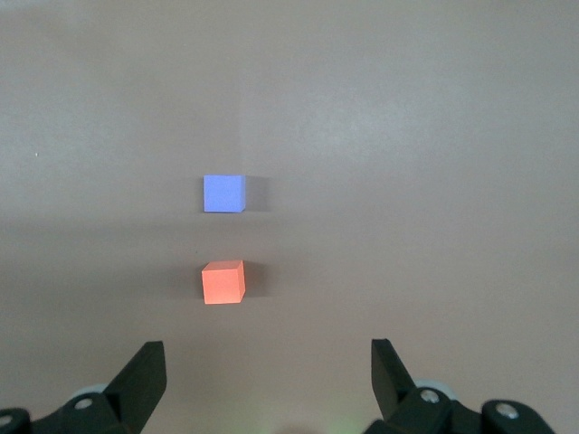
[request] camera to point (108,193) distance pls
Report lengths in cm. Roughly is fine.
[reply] 64 cm
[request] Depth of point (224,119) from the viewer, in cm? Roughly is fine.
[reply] 61 cm
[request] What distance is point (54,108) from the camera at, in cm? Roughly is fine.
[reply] 62 cm
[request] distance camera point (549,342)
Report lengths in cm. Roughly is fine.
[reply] 66 cm
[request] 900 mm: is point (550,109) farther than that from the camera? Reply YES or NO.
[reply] NO
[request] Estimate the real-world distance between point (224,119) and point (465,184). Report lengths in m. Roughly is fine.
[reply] 0.44 m
